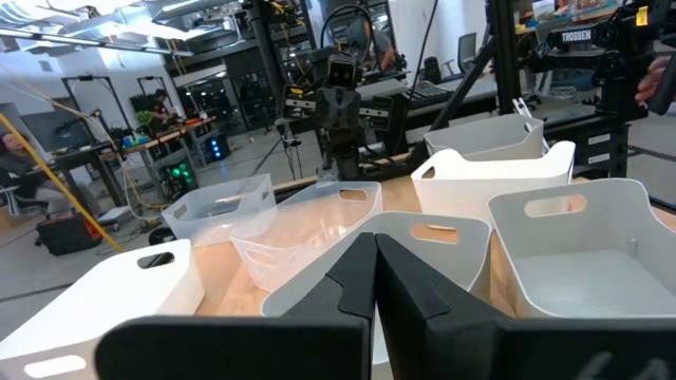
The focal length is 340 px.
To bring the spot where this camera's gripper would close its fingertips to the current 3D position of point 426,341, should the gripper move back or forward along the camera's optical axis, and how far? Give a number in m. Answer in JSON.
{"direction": "back", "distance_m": 0.052}

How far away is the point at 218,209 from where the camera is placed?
29.69 inches

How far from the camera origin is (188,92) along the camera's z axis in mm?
4594

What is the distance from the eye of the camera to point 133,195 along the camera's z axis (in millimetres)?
4391

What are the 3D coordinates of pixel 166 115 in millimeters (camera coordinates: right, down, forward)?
(-2298, -1026, 4478)

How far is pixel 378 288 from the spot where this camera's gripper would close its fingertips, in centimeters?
2.1

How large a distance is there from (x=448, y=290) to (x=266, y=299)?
25.0cm

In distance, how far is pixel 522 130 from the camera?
0.672 meters

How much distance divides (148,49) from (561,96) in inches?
184.20

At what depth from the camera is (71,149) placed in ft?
11.693

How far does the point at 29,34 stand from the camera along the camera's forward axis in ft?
11.595

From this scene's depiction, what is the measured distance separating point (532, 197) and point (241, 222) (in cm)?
48.2

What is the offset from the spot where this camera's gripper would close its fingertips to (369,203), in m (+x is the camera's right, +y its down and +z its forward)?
(0.043, -0.001, 0.542)

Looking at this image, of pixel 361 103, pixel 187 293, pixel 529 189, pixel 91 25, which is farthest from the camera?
pixel 91 25

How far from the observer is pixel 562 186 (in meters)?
0.348

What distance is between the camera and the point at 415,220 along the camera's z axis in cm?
37.3

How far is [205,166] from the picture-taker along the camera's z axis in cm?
480.1

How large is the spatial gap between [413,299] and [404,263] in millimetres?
18

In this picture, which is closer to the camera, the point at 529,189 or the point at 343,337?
the point at 343,337

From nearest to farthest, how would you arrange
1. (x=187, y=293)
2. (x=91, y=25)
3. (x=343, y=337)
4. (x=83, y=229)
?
(x=343, y=337) → (x=187, y=293) → (x=83, y=229) → (x=91, y=25)

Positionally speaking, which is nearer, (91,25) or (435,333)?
(435,333)

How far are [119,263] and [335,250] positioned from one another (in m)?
0.338

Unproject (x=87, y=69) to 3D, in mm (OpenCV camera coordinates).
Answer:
(-2984, -1462, 3978)

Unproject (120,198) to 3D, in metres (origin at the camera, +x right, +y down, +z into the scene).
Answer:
(-2.711, 0.068, 4.183)

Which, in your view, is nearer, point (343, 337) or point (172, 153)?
point (343, 337)

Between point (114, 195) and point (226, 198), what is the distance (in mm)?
4112

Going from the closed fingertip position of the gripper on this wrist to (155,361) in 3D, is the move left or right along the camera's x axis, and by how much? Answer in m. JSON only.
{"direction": "left", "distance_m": 0.030}
